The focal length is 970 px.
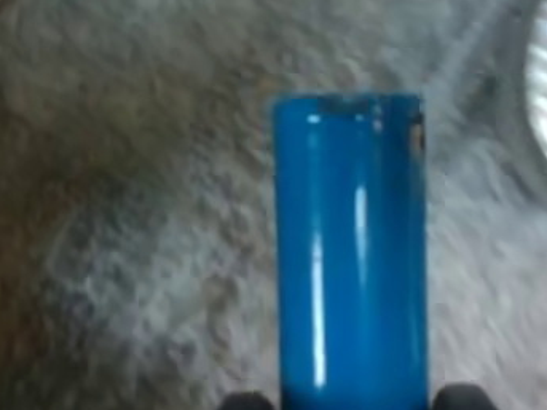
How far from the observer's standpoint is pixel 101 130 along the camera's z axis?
0.16 meters

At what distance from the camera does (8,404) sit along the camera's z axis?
166 mm

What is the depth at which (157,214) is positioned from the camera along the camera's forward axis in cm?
16.4

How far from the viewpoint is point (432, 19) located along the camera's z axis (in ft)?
0.53

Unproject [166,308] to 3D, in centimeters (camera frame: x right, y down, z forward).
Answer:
(-1.8, 1.7, 16.5)

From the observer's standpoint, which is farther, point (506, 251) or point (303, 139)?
point (506, 251)

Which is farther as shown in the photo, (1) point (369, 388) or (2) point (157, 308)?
(2) point (157, 308)

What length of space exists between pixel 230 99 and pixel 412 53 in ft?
0.10

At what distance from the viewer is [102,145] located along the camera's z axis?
0.537 ft

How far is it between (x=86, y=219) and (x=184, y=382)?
0.03 metres

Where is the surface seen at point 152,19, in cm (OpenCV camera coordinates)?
(-2.0, -3.1, 16.2)

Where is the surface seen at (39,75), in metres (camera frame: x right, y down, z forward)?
(-0.039, -0.022, 0.163)

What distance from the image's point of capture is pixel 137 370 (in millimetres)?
166

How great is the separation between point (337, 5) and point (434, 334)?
2.28 inches

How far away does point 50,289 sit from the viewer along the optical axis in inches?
6.50

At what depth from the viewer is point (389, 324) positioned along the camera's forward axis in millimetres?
94

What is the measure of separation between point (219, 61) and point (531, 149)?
0.05 metres

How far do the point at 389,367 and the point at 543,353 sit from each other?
79mm

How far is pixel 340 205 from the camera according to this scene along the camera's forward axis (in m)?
0.09

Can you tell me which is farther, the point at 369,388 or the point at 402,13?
the point at 402,13
